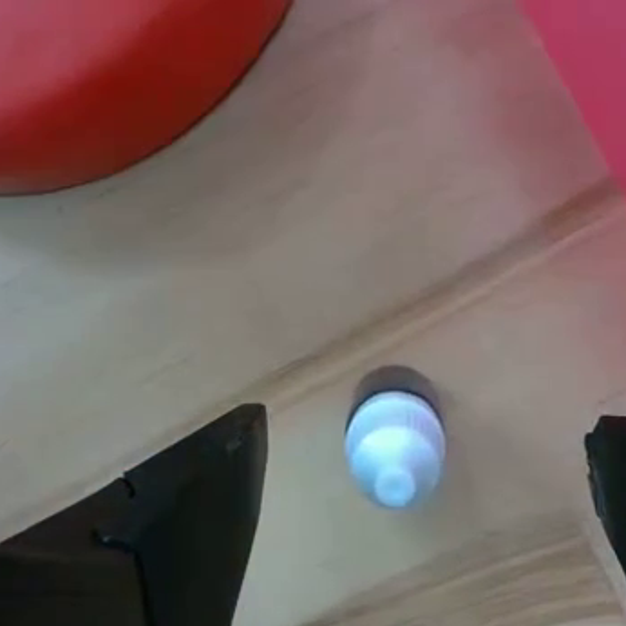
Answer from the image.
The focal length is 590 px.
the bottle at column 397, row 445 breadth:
2.0 centimeters
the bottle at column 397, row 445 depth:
11.1 centimeters
